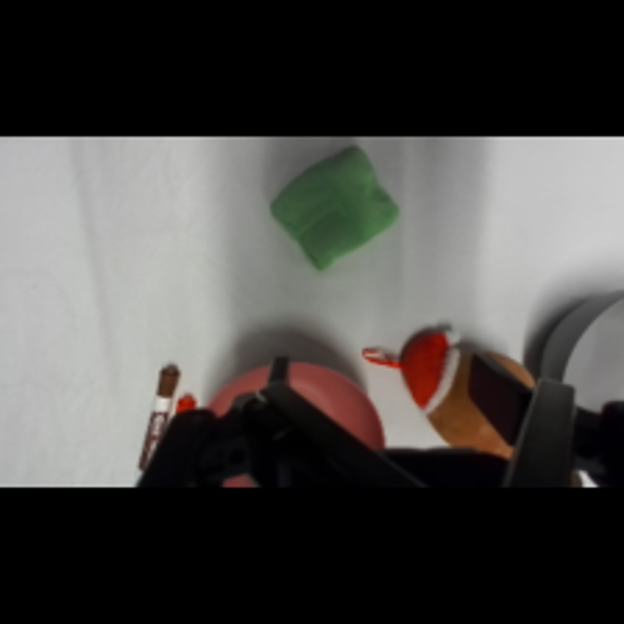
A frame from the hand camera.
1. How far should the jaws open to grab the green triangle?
9.6 cm.
